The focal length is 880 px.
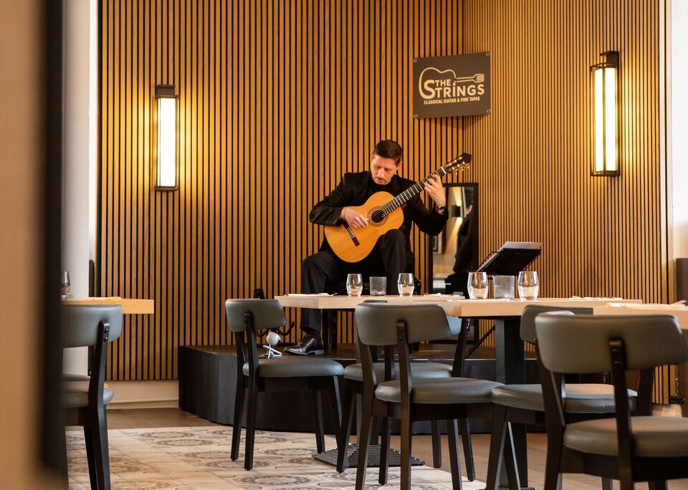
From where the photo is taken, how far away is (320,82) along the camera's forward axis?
24.1ft

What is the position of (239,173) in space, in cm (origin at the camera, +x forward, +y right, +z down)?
(722, -86, -59)

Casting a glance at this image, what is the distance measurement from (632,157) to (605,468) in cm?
395

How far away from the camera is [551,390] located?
2297 millimetres

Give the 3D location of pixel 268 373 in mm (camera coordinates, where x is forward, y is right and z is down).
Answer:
(4215, -360, 613)

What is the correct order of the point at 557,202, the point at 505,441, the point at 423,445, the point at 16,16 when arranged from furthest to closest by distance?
the point at 557,202 > the point at 423,445 > the point at 505,441 > the point at 16,16

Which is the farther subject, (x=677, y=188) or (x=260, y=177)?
(x=260, y=177)

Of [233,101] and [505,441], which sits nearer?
[505,441]

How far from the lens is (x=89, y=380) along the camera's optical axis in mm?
3133

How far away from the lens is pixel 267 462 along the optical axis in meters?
4.47

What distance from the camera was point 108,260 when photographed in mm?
6941

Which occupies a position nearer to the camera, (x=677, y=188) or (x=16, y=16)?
(x=16, y=16)

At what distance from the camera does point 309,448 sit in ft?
16.2

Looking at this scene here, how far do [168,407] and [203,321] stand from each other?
724mm

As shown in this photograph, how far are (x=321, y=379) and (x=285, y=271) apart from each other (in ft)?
9.84

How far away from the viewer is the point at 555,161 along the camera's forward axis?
6422 mm

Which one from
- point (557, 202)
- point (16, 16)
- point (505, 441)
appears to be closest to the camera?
point (16, 16)

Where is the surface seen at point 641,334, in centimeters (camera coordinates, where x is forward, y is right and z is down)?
(186, 63, 19)

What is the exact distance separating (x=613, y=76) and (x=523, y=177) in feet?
3.97

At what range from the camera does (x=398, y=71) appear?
740 centimetres

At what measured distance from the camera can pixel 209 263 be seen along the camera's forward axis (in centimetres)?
714

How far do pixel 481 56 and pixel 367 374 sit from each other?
14.5 feet

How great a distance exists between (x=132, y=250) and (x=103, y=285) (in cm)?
35
